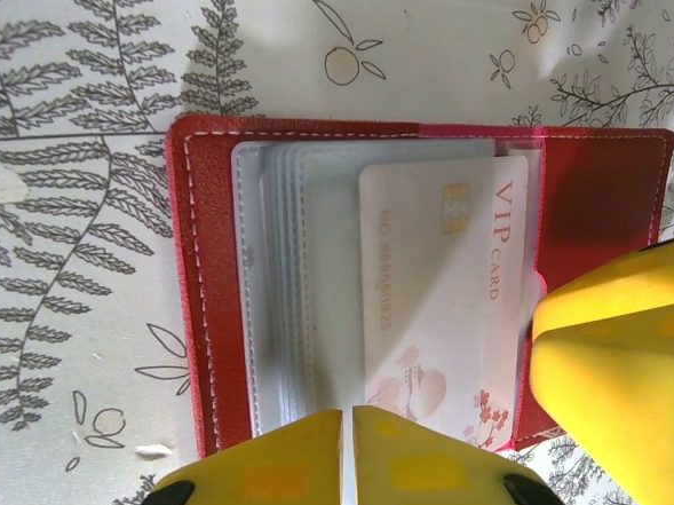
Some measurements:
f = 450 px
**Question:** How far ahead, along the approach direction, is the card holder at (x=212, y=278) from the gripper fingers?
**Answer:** It's 7 mm.

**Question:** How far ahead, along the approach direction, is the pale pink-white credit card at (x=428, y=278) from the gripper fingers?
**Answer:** It's 20 mm.

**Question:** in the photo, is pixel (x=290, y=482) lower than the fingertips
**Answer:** Yes.

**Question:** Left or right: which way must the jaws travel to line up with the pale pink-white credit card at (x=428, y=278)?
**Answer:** Hmm, right.

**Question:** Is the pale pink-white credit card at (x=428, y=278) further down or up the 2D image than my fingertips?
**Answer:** In the 2D image, the pale pink-white credit card at (x=428, y=278) appears further up.

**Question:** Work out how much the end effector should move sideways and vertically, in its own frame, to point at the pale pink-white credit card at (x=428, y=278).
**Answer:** Shift 18 mm right and 25 mm up.

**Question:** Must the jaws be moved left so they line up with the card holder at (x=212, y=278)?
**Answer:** yes

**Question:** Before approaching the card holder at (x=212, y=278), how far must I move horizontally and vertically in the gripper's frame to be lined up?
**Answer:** Move the gripper 27 mm left and 32 mm up.

